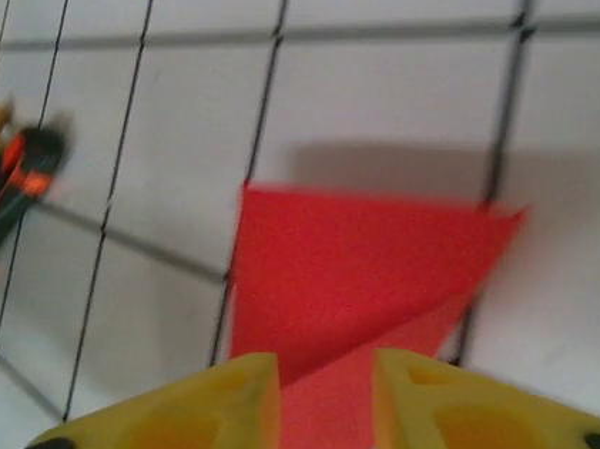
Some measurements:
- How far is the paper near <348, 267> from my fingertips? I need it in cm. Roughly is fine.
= 8
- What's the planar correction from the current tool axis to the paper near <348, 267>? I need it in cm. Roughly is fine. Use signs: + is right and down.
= 1, 3
